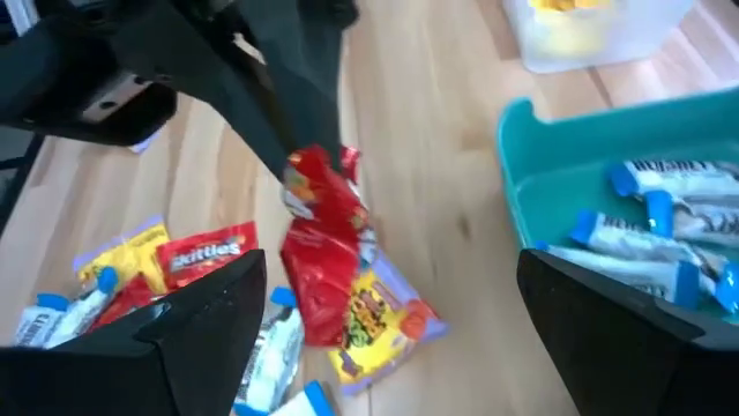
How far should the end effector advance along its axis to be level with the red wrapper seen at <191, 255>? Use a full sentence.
The remaining forward travel before the fingers are even with the red wrapper seen at <191, 255> is 171 millimeters.
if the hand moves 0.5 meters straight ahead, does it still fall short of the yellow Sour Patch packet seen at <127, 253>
no
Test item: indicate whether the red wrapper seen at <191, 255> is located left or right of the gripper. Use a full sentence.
With respect to the fingers, the red wrapper seen at <191, 255> is located on the left.
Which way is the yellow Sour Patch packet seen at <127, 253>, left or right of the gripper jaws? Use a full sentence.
Measured against the claw, the yellow Sour Patch packet seen at <127, 253> lies left.
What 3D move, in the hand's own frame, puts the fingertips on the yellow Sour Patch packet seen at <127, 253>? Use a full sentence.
The TCP reaches the yellow Sour Patch packet seen at <127, 253> after a tool-frame translation of 216 millimeters left, 93 millimeters down and 188 millimeters forward.
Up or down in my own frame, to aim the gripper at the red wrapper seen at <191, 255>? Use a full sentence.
In the gripper's frame, pointing straight at the red wrapper seen at <191, 255> requires the gripper to move down.
